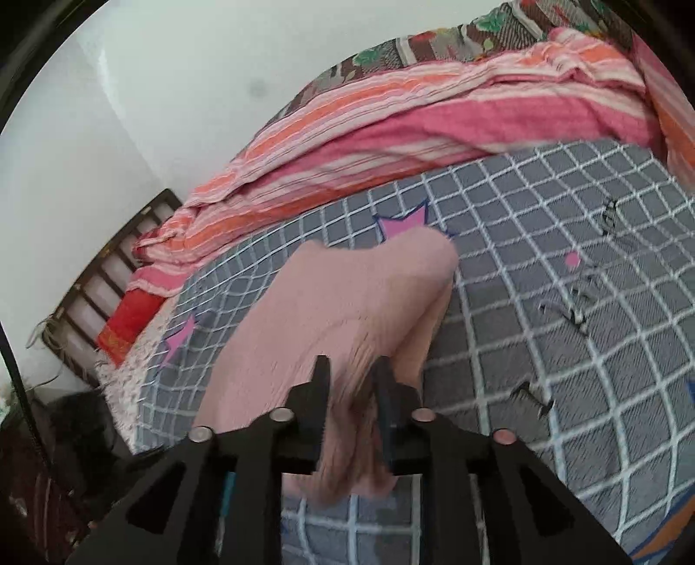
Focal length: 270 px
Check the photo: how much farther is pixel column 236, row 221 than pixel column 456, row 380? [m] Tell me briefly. Roughly 0.415 m farther from the camera.
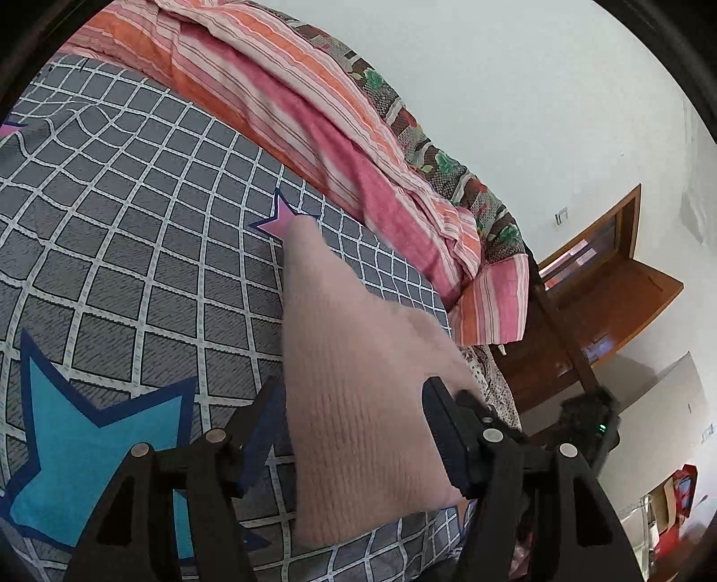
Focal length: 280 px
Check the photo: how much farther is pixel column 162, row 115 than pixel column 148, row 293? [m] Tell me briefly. Roughly 0.065 m farther from the camera.
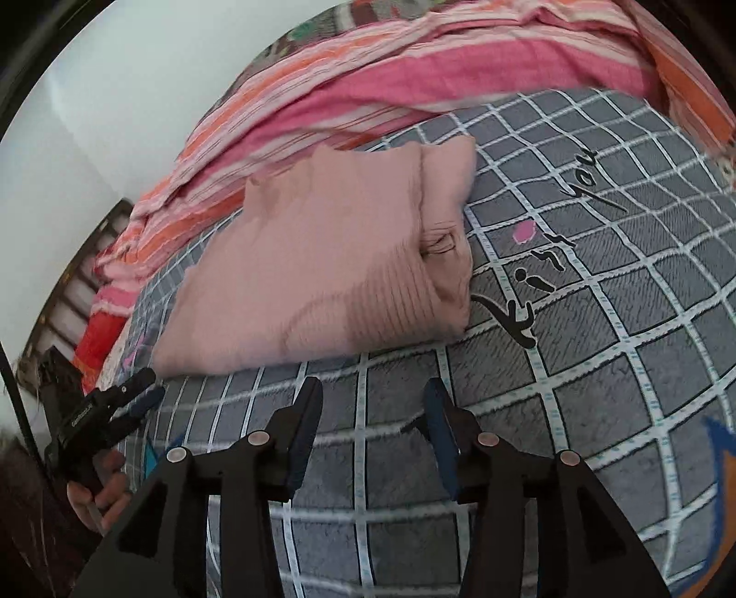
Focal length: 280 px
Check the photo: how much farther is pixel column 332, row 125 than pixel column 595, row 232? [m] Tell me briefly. Roughly 0.186 m farther from the camera.
